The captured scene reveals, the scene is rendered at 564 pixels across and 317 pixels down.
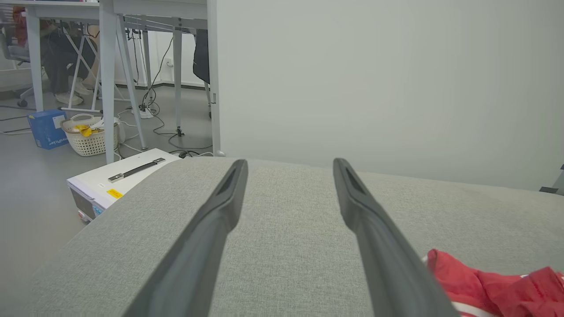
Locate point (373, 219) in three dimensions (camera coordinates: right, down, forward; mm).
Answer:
(32, 24, 75)

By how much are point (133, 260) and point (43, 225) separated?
2.458 ft

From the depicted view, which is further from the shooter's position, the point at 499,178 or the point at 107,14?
the point at 107,14

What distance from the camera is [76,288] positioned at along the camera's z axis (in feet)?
0.674

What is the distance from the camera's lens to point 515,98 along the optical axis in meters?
0.540

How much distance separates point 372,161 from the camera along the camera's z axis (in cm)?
67.8

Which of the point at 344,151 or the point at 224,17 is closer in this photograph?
the point at 224,17

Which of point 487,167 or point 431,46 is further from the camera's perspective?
point 487,167

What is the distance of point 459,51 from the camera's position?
52.2 centimetres

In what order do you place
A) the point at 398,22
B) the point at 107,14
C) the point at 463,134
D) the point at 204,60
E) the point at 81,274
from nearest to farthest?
1. the point at 81,274
2. the point at 398,22
3. the point at 463,134
4. the point at 107,14
5. the point at 204,60

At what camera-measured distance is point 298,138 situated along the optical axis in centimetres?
68.5

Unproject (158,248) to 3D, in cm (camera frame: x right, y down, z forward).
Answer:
(-15.0, 11.8, 25.6)

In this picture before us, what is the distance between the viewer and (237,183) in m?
0.092

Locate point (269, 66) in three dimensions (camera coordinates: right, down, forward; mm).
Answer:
(-33, -242, 611)

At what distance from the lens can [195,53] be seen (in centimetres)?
164.2

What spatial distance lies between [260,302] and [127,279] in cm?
14.2

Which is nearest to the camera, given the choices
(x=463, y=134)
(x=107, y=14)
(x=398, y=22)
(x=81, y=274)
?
(x=81, y=274)

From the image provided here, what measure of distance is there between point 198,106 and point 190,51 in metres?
0.770

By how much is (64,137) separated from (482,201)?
172.3cm

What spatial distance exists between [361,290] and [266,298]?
102 millimetres

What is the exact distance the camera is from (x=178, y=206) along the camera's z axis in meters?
0.328

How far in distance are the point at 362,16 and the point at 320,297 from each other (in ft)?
1.971

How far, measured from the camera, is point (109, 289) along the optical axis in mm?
207
